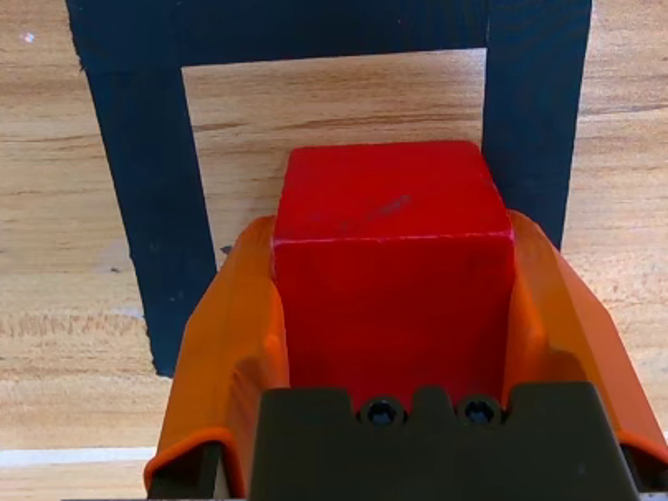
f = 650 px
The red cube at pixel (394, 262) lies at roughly 109 millimetres from the camera.
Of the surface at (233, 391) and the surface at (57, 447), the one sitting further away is the surface at (57, 447).
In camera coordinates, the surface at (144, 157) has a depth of 142 millimetres.
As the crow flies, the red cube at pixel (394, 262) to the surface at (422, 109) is 41 millimetres.
